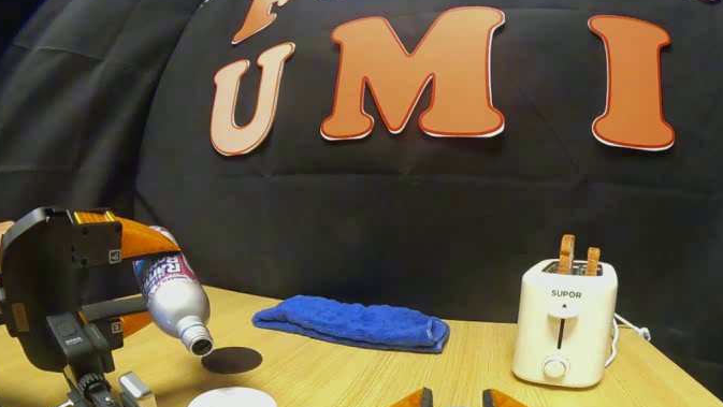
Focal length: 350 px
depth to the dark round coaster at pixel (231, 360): 44.6 centimeters
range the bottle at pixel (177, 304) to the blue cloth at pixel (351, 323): 35.2 centimeters
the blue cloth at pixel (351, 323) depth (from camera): 56.5 centimeters
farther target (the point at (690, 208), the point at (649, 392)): the point at (690, 208)
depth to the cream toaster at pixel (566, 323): 30.2 centimeters
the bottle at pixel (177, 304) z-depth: 28.2 centimeters
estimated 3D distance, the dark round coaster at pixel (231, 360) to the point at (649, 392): 57.5 centimeters
